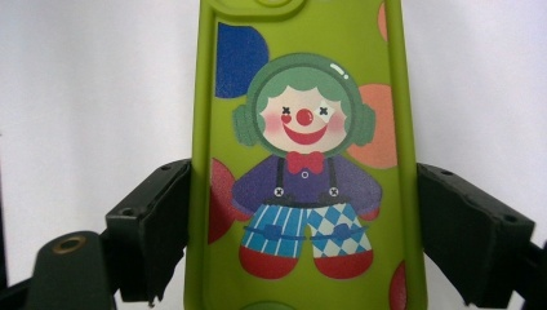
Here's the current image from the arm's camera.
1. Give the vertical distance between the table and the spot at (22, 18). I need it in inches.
0.0 in.
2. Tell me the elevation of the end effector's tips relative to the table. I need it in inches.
1.8 in.
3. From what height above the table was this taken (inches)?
6.1 in.
